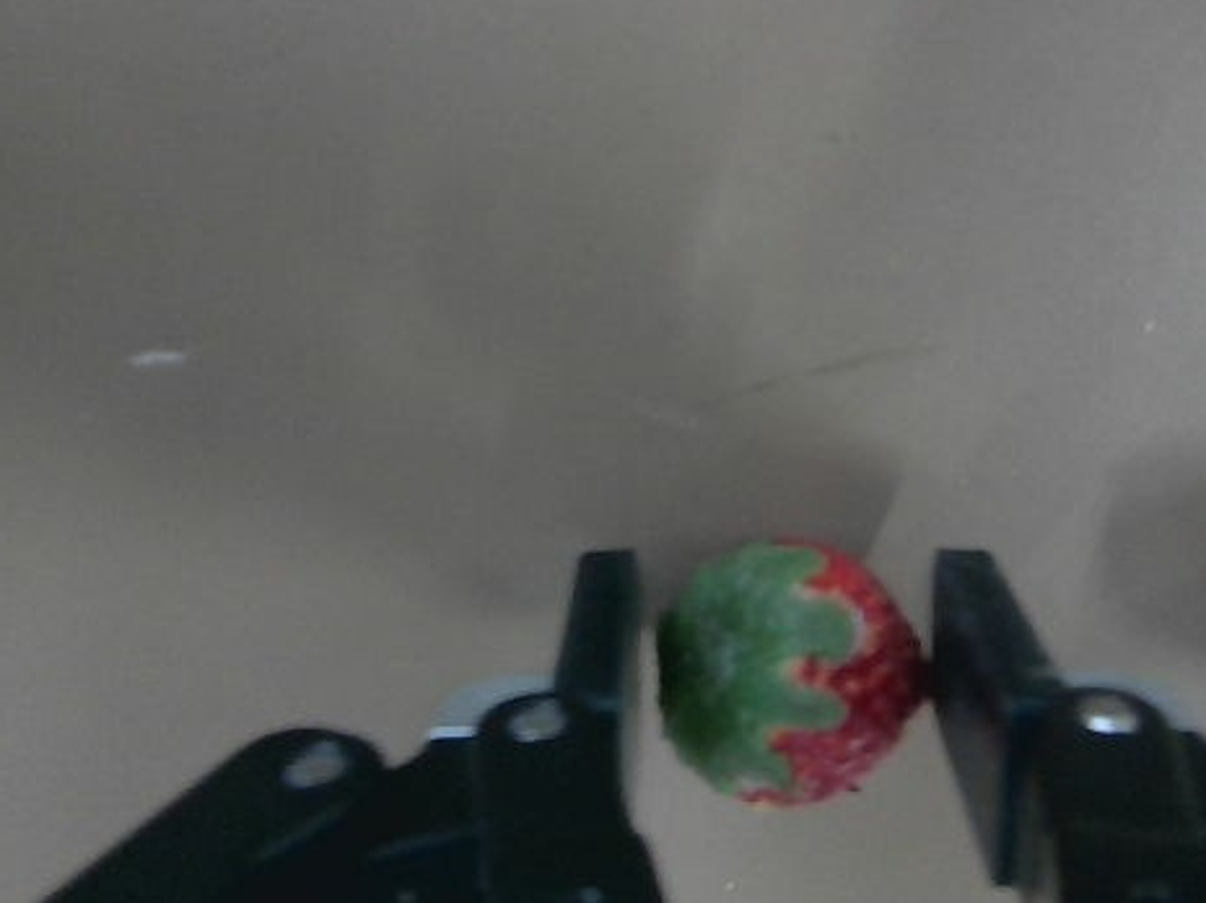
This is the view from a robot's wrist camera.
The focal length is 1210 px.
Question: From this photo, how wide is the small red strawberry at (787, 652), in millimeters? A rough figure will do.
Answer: 30 millimetres.

